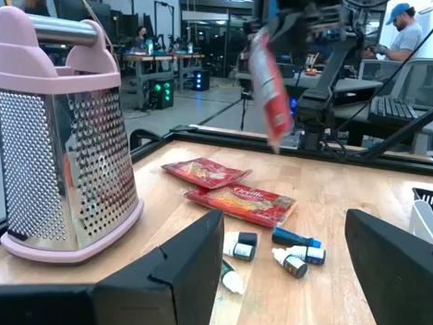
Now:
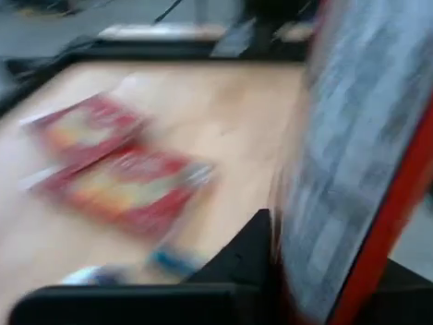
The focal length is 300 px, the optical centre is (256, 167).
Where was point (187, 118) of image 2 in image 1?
[267, 178]
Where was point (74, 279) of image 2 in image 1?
[229, 236]
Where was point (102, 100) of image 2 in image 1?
[207, 160]
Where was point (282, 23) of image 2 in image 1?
[322, 136]
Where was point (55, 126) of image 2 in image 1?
[185, 168]
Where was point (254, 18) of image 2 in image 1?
[302, 131]
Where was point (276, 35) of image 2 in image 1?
[320, 142]
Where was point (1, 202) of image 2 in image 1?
[158, 202]
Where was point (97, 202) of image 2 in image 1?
[230, 205]
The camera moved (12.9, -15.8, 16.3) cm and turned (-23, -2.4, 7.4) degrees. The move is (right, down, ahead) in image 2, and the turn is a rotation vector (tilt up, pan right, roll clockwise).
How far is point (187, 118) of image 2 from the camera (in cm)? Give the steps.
Same point in image 1: (267, 178)
Lens distortion: small
Corrected for the turn = (267, 178) rotated by (23, 2.4, -7.4) degrees = (274, 50)
Parallax in x = 274 - 187 = 87 px
Pixels from centre = 274 - 256 = 18 px
Depth = (focal length * move right - pixels from centre * move ahead) / parallax = (300 * 12.9 - 18 * 16.3) / 87 = (3870 - 293.4) / 87 = 3576.6 / 87 = 41.1 cm
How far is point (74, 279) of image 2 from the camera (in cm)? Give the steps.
Same point in image 1: (229, 236)
Lens distortion: small
Corrected for the turn = (229, 236) rotated by (23, 2.4, -7.4) degrees = (243, 116)
Parallax in x = 243 - 74 = 169 px
Pixels from centre = 243 - 256 = -13 px
Depth = (focal length * move right - pixels from centre * move ahead) / parallax = (300 * 12.9 - (-13) * 16.3) / 169 = (3870 - (-211.9)) / 169 = 4081.9 / 169 = 24.2 cm
